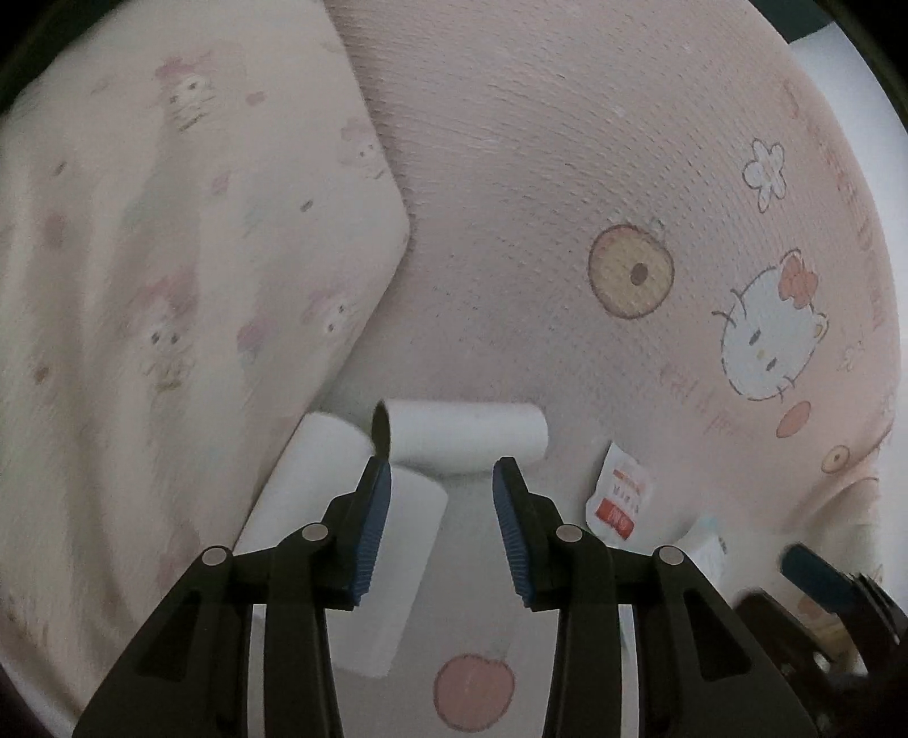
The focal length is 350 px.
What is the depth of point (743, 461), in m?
0.288
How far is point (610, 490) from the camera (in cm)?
25.2
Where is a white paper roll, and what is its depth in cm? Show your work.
Pixel: (430, 436)
Edges: (458, 473), (460, 402)
Apparent size = √((460 − 458)² + (473 − 402)²) = 71 px
Actual size ≈ 4.1 cm
Depth = focal length × actual size / apparent size = 350 × 4.1 / 71 = 20.2 cm
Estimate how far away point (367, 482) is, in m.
0.097
